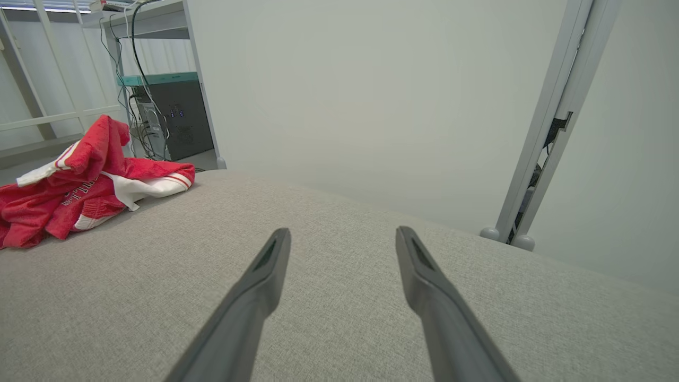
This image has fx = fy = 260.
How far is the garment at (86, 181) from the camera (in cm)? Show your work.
True span ≈ 10.9 cm
Edge pixels: (71, 145), (103, 223)
Apparent span = √((103 - 71)² + (223 - 145)²) = 84 px
Distance = focal length · true span / apparent span = 260 · 10.9 / 84 = 33.7 cm
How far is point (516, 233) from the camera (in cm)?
55.2
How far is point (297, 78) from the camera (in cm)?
66.6
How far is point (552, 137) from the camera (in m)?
0.46
